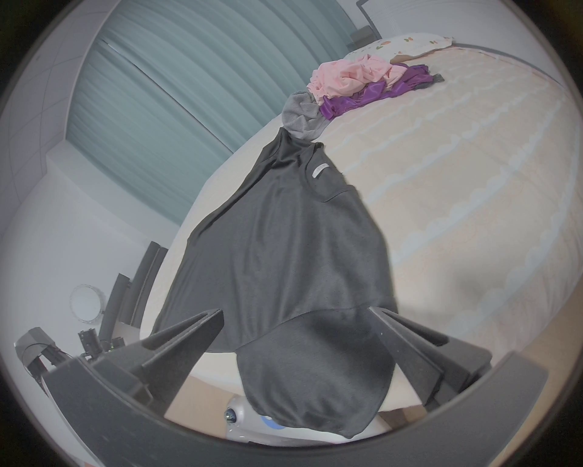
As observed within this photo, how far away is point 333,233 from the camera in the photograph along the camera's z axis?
175mm

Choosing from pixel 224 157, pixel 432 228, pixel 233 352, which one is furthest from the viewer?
pixel 224 157

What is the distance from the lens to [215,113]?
1192mm

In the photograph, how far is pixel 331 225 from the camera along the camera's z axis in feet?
0.602

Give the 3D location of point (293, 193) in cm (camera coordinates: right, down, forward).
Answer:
(0.3, -6.9, 26.4)

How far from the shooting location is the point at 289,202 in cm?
25.9

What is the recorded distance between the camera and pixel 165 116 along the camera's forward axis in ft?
3.608

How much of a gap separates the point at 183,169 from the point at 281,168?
192.0 centimetres

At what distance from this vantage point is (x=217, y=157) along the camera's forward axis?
5.051 feet

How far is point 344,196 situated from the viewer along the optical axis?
0.187 metres

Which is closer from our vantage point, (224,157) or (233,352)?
(233,352)

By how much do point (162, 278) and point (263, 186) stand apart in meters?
0.744

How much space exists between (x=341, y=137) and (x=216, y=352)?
431mm

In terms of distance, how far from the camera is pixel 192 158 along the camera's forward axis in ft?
4.975

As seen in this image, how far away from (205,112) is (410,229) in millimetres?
1833

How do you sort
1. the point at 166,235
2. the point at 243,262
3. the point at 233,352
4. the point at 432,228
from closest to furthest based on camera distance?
the point at 432,228 < the point at 233,352 < the point at 243,262 < the point at 166,235

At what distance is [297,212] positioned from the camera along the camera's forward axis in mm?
235

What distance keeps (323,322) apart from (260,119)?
5.546 feet

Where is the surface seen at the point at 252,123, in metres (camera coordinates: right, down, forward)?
(-0.388, -1.068, 1.319)

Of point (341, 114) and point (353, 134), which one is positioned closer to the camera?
point (353, 134)

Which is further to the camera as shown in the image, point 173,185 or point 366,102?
point 173,185

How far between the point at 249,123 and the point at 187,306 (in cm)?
160.6

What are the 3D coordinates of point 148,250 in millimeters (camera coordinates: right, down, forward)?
(-2056, 243, 1767)
